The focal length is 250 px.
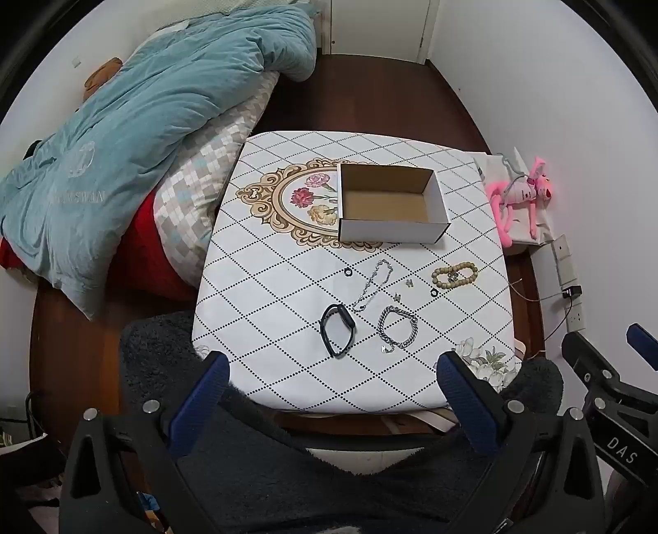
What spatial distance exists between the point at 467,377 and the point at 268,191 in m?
0.476

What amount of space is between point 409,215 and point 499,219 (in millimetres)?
513

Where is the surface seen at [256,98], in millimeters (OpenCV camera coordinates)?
(-232, -564, 614)

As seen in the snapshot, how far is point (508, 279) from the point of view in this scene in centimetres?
88.5

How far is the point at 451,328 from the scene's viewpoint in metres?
0.383

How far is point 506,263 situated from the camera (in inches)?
35.90

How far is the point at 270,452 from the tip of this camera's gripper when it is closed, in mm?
250

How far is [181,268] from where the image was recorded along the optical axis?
48.5cm

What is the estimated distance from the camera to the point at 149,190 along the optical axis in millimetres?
393

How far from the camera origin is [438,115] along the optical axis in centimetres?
128.0

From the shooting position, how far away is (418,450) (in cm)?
31.2

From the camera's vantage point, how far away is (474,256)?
42.9 centimetres

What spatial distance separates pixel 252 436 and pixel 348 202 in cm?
42.1

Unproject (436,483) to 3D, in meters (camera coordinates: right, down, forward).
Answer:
(0.145, 0.281, 0.239)

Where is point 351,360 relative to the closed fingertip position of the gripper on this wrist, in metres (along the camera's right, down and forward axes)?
(0.031, 0.087, 0.236)

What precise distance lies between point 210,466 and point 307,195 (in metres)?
0.476

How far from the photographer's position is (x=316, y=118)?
1214 millimetres

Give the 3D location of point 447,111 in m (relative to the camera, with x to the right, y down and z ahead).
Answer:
(0.795, -1.154, 1.311)

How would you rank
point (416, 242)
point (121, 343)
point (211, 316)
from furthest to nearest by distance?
point (416, 242) > point (211, 316) > point (121, 343)

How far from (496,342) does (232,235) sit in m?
0.519

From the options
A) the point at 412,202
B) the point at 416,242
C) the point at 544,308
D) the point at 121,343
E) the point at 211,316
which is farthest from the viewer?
the point at 544,308

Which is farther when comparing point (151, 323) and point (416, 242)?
point (416, 242)

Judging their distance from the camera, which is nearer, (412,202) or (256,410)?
(256,410)

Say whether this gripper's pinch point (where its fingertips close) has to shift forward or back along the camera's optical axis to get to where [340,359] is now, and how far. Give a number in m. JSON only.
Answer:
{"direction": "forward", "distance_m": 0.236}

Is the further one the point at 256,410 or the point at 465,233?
the point at 465,233

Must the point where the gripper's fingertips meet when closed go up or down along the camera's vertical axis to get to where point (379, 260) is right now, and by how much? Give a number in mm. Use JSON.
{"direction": "up", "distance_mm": 67}

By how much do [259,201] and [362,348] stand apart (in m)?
0.330
